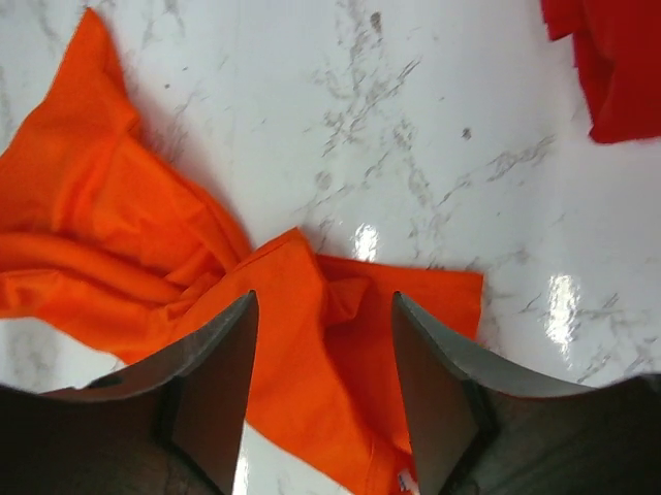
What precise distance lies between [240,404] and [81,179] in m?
0.357

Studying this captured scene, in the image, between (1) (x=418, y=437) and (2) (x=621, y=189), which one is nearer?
(1) (x=418, y=437)

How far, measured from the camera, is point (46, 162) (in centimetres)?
40.7

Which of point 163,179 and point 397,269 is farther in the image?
point 163,179

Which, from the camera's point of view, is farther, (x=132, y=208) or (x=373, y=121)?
(x=132, y=208)

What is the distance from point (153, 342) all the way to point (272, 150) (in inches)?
6.93

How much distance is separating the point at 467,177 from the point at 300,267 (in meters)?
0.114

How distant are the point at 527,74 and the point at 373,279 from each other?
14.7cm

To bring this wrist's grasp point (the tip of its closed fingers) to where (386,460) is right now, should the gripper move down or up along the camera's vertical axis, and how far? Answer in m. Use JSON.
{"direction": "down", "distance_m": 0.090}

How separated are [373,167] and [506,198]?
0.083 meters

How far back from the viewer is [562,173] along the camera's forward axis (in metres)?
0.216

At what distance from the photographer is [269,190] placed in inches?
11.73

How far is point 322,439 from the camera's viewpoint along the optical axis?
22.7cm

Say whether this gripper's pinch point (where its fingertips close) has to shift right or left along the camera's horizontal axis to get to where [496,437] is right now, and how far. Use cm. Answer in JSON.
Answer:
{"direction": "right", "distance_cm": 2.6}

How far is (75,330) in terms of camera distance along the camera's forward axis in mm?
372

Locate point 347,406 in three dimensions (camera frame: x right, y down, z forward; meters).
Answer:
(0.010, 0.083, 0.211)

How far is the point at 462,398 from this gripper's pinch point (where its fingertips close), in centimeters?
8.1

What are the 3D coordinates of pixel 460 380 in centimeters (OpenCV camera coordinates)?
(2.4, 2.5, 7.5)

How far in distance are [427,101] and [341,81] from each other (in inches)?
2.39

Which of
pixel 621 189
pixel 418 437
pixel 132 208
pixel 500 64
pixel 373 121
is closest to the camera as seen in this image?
pixel 418 437

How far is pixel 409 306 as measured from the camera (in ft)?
0.426

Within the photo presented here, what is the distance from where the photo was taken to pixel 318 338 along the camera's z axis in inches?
9.13

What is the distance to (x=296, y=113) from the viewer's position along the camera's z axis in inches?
11.21

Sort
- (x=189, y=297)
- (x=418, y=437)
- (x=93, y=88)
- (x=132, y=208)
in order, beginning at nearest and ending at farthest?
(x=418, y=437), (x=189, y=297), (x=132, y=208), (x=93, y=88)

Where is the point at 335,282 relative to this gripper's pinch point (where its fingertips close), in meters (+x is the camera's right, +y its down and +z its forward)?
(0.006, 0.001, 0.116)

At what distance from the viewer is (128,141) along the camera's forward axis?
0.303 m

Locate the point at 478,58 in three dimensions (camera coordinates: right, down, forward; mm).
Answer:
(87, -110, 231)
